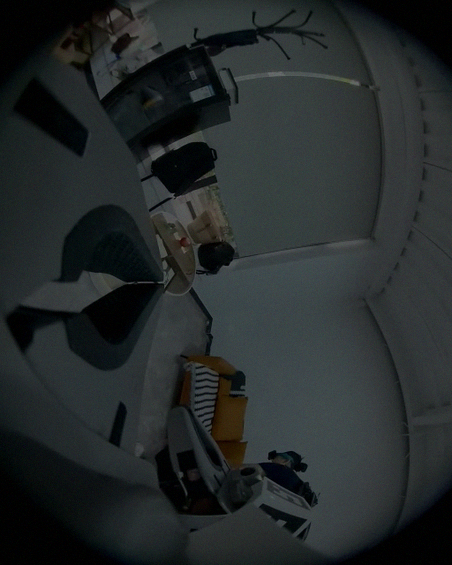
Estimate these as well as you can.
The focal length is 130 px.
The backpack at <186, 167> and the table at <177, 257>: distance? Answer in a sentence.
Taking depth into account, the backpack at <186, 167> and the table at <177, 257> are 0.76 metres apart.
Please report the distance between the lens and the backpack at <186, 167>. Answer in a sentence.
The estimated depth of the backpack at <186, 167> from the camera is 0.87 metres.
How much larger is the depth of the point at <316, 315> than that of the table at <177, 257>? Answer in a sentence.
The front-to-back separation from the table at <177, 257> back to the point at <316, 315> is 0.94 metres.
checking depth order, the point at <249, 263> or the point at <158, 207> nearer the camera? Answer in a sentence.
Of the two, the point at <249, 263> and the point at <158, 207>, the one nearest the camera is the point at <158, 207>.
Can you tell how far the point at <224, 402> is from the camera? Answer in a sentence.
The camera depth at the point at <224, 402> is 1.21 metres.
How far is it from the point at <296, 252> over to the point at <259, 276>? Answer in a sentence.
A straight line from the point at <296, 252> to the point at <259, 276> would be 0.54 metres long.
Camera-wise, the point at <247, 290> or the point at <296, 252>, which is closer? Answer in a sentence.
Of the point at <247, 290> and the point at <296, 252>, the shallower in depth is the point at <296, 252>.
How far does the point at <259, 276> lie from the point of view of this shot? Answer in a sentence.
From where the picture was taken, the point at <259, 276> is about 1.60 metres away.
